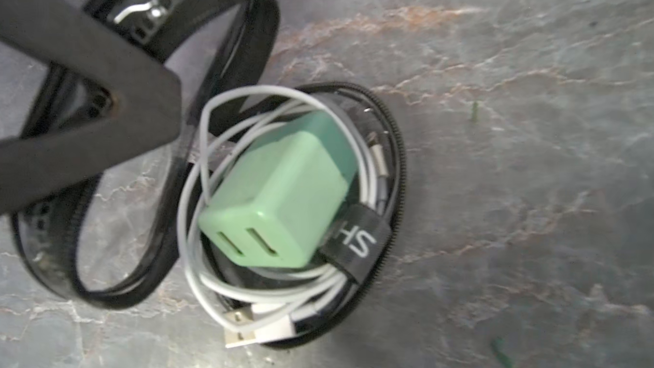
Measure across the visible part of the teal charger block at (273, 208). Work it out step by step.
Real size ≈ 5.5 cm
Endpoints: (236, 264), (334, 120)
Size in the image = sqrt((334 - 236)^2 + (264 - 120)^2) = 174 px
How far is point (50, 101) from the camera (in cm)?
6.7
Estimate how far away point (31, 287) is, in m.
0.174
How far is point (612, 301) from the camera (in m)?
0.116
